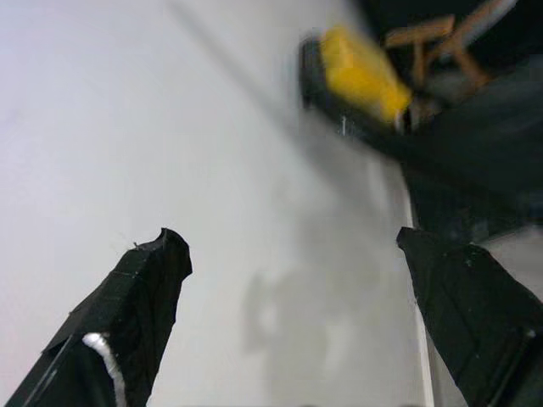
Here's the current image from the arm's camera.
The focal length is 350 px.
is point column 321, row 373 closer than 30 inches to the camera Yes.
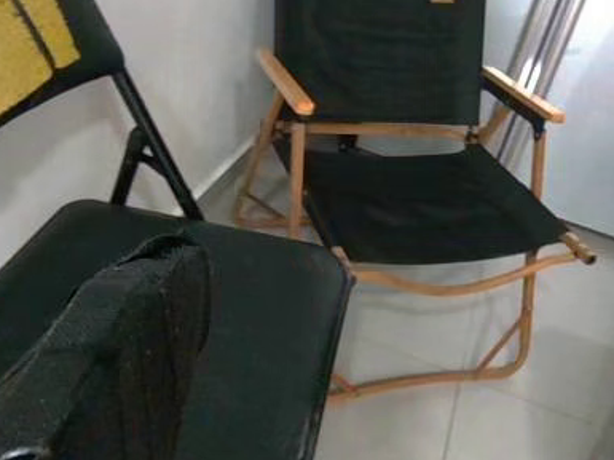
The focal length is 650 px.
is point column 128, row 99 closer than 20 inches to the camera No.
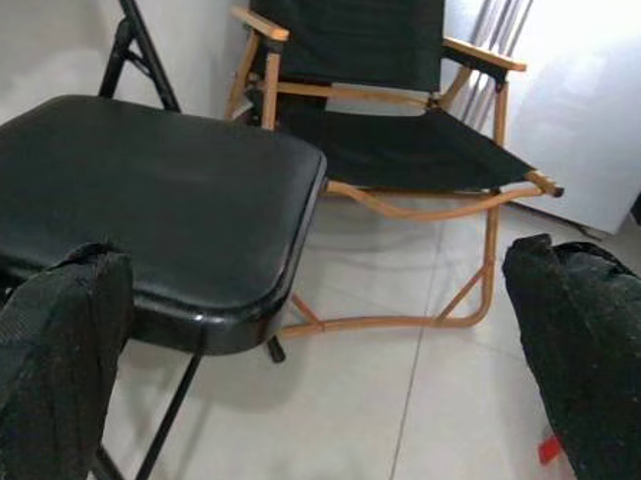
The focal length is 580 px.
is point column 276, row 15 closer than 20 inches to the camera No.
